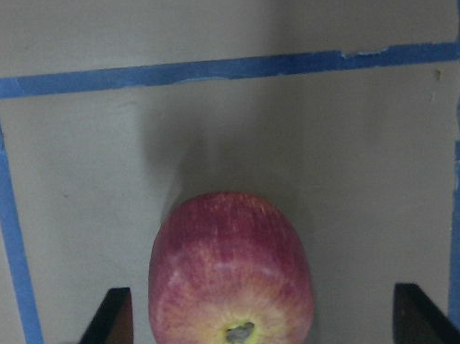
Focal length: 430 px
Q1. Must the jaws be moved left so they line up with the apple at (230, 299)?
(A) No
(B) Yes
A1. (B) Yes

